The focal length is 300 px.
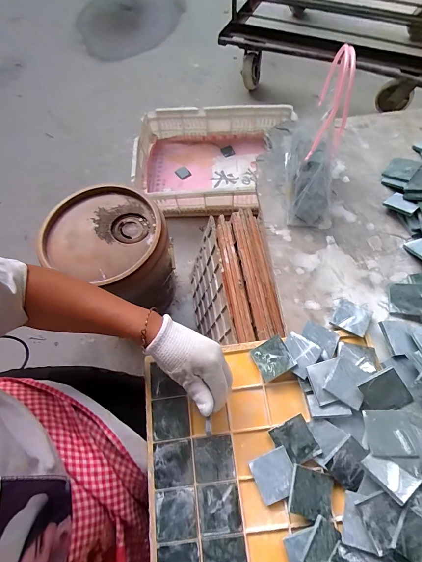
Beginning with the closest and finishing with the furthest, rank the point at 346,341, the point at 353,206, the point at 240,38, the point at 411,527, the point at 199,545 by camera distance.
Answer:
the point at 411,527 → the point at 199,545 → the point at 346,341 → the point at 353,206 → the point at 240,38

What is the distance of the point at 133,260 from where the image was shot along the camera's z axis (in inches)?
25.88

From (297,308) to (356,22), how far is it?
1372 millimetres

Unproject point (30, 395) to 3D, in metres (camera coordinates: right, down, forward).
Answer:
(-0.258, 0.165, 0.429)

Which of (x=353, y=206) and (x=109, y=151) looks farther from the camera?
(x=109, y=151)

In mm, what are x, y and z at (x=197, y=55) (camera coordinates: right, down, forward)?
(-47, -814, 1080)

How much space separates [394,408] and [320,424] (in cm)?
9.2

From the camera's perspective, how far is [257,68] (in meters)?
1.081

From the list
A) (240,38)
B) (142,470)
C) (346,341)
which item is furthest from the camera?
(240,38)

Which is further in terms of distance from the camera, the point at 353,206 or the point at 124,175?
the point at 124,175

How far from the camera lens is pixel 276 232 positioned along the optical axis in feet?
1.700

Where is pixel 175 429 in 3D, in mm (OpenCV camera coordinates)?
(-46, 196, 395)

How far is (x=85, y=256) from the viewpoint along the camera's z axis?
0.668m

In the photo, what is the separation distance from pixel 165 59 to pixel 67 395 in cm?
118.4

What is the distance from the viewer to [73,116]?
3.686ft

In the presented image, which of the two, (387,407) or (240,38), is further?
(240,38)

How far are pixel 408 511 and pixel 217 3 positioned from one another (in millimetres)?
1447

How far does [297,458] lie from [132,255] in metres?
0.492

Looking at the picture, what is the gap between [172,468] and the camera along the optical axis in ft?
1.232

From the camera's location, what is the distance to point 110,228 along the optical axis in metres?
0.692

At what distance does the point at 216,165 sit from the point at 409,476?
1022 mm

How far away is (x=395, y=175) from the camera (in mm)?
526

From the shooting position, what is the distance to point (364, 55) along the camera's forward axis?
0.981 m
